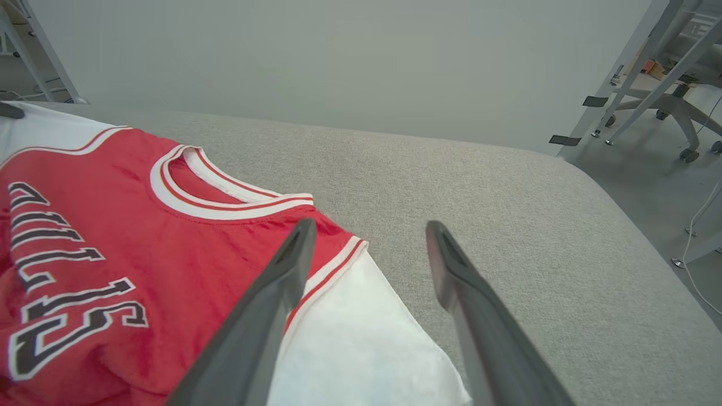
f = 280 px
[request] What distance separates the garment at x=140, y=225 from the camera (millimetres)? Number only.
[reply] 219
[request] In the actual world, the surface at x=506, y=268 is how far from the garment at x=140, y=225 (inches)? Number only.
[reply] 12.1
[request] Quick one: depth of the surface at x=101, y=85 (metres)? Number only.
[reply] 0.633
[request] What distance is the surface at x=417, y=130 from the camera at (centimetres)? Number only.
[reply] 63.3
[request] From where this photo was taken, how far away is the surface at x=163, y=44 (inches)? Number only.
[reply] 22.0
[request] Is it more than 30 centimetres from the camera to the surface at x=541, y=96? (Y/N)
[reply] Y
